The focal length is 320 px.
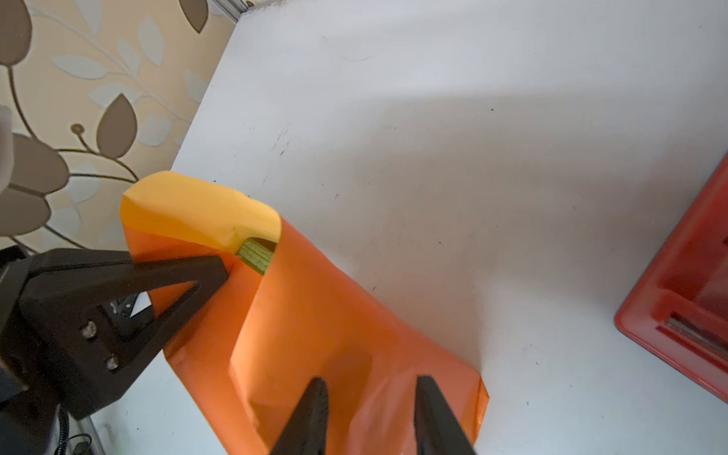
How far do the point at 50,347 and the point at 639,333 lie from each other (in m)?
0.278

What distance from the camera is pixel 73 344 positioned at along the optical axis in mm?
150

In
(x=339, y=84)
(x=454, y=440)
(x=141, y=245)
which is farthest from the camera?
(x=339, y=84)

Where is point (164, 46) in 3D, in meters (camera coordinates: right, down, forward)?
(-0.393, -0.337, 0.629)

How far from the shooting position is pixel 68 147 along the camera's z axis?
22.07 inches

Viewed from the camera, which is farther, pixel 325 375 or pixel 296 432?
pixel 325 375

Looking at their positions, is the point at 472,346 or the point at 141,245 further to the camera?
the point at 472,346

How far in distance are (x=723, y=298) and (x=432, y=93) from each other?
0.817 feet

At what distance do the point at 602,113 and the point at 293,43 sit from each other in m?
0.445

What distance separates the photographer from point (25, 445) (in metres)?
0.135

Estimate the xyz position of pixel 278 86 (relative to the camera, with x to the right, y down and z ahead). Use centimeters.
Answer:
(-13.0, -20.3, 48.7)

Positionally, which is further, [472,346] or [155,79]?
[155,79]

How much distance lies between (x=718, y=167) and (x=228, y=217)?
0.273 m

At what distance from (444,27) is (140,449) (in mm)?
581

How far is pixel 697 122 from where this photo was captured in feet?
0.619

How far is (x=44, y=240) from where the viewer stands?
22.26 inches

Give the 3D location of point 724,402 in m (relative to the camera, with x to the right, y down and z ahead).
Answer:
(0.175, 0.080, 0.156)

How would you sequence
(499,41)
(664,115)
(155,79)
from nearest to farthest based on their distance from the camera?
1. (664,115)
2. (499,41)
3. (155,79)

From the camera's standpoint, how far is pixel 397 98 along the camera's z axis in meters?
0.337

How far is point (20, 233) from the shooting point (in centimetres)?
54.2

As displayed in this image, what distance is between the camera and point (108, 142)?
0.599 meters

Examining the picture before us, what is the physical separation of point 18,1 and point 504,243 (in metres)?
0.746

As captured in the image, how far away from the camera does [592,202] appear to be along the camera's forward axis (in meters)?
0.210
